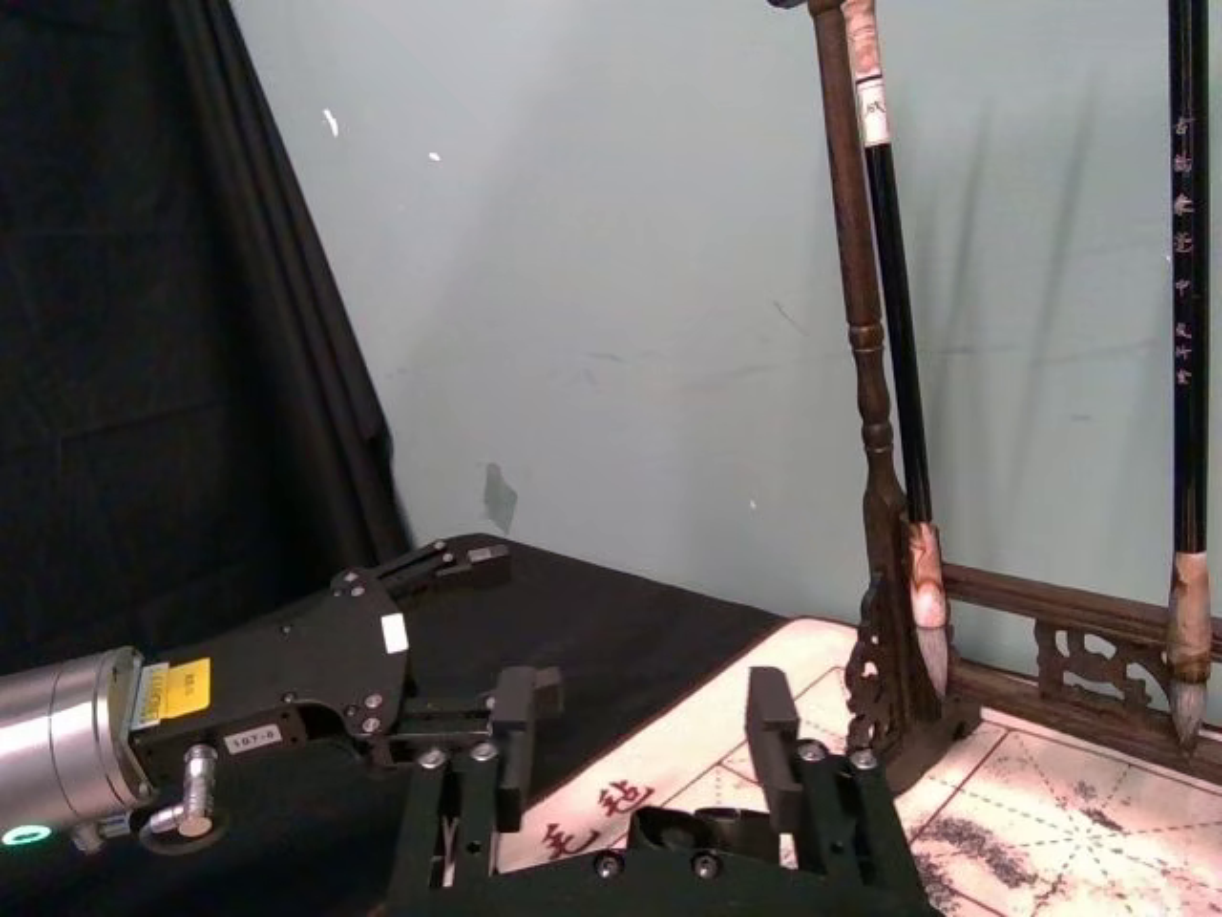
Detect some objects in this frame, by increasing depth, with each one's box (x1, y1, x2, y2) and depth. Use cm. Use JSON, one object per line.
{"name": "black calligraphy brush", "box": [1167, 0, 1212, 749], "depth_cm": 22.6}
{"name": "black calligraphy brush", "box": [842, 0, 949, 697], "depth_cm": 28.9}
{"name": "white calligraphy practice sheet", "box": [498, 619, 1222, 917], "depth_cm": 30.6}
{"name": "black curtain", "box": [0, 0, 409, 672], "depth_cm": 82.8}

